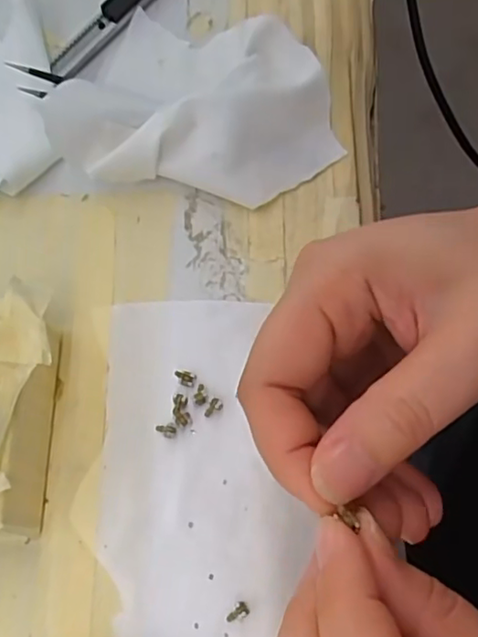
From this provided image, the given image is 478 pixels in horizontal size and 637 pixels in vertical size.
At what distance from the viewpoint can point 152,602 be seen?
202 mm

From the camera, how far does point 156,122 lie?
249 mm

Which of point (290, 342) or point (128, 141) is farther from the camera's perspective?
point (128, 141)

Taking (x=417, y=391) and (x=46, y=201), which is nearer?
(x=417, y=391)

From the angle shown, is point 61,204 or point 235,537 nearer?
point 235,537

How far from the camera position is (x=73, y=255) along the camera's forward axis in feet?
0.843

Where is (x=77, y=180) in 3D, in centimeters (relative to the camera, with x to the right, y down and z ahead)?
(-6.7, -5.6, 26.7)

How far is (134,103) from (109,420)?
0.132 metres

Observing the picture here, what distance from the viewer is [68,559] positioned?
21.0 centimetres

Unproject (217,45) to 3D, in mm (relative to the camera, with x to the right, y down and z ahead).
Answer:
(-9, -120, 287)

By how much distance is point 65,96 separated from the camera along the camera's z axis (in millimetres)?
246

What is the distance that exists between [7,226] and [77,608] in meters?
0.156

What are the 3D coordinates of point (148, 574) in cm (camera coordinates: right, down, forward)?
(-3.2, 9.2, 20.6)

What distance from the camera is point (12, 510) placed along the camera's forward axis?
19.2 centimetres

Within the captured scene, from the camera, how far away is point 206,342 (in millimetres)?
237

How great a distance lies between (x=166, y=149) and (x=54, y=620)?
0.183m

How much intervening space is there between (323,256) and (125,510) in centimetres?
11.8

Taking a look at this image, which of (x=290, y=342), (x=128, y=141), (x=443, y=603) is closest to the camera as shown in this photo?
(x=443, y=603)

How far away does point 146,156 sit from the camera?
9.98 inches

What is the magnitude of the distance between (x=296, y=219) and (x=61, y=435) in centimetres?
12.8

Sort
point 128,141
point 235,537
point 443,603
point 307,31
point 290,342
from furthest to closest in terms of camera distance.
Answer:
1. point 307,31
2. point 128,141
3. point 235,537
4. point 290,342
5. point 443,603

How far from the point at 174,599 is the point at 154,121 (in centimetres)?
18.1

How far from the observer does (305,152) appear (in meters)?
0.262
